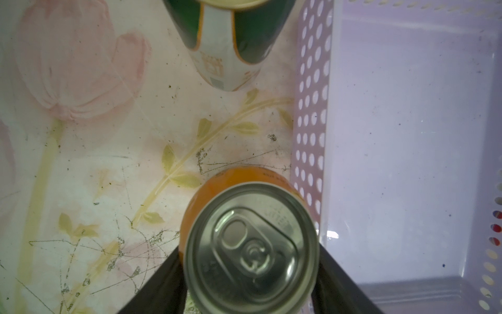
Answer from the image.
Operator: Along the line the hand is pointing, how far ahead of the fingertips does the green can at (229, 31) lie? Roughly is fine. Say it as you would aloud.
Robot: One inch.
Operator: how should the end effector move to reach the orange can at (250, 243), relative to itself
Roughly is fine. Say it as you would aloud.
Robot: Right by zero inches; up by one inch; back by one inch.
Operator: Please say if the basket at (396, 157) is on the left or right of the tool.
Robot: Right.
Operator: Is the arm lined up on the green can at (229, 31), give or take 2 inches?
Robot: No.
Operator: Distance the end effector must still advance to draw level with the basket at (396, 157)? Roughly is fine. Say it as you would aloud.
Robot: Five inches.
